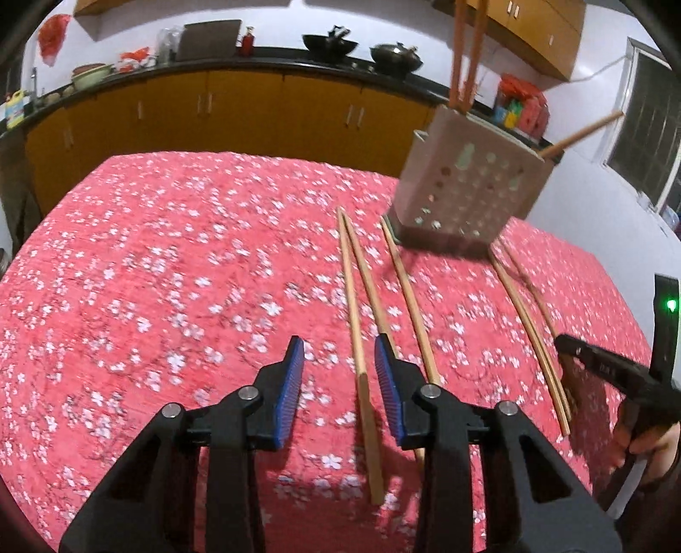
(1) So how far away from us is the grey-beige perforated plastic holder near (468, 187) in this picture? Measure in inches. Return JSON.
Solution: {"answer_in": 8.3}
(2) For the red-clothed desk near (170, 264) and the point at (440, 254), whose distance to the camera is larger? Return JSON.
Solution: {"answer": "point at (440, 254)"}
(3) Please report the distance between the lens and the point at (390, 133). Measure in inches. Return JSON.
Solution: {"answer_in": 47.5}
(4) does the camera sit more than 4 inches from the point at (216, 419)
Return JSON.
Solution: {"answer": false}
